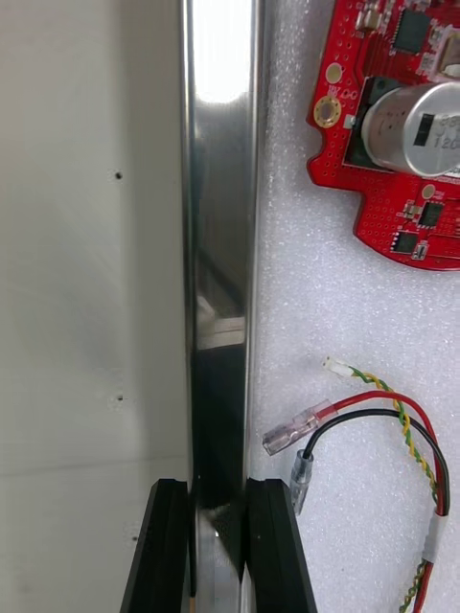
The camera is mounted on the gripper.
**Question:** Estimate the camera's range to the surface at (313, 283). Reply in plain English.
**Answer:** The depth is 4.4 inches.

**Question:** So how far away from us is the surface at (438, 319) in this picture? Reply in plain English.
**Answer:** Roughly 4.9 inches.

**Question:** Of the surface at (114, 451) and the surface at (315, 533), is the latter farther from the camera? (Y/N)
**Answer:** Y.

**Question:** Estimate the true distance between the surface at (71, 260) and the surface at (313, 283). Reply in plain English.
**Answer:** Estimated: 2.7 inches.

